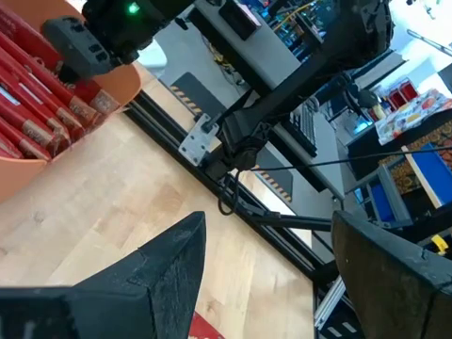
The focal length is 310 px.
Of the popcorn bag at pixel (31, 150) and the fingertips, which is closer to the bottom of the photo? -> The fingertips.
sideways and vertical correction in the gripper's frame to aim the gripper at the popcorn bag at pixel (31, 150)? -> Left: 21 cm, down: 2 cm.
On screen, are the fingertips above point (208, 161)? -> No.
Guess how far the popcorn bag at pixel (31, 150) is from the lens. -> 28 cm.
